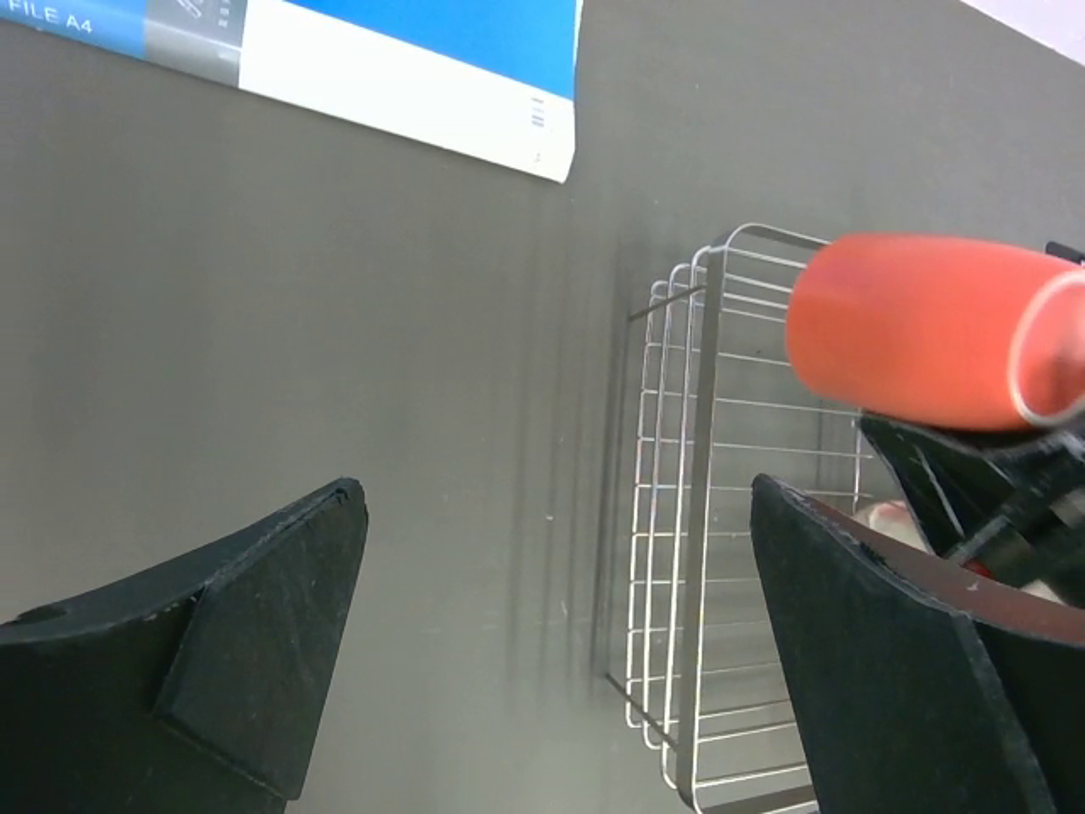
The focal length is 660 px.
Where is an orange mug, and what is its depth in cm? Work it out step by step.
Pixel: (928, 329)
Edge pixels: (931, 423), (944, 235)
Size in pixels = √((944 - 931)² + (423 - 235)²) = 188 px
Physical size ≈ 7.6 cm
Depth = focal length · physical size / size in pixels = 660 · 7.6 / 188 = 26.7 cm
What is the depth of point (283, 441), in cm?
34.6
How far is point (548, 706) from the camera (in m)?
0.409
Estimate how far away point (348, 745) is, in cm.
35.7
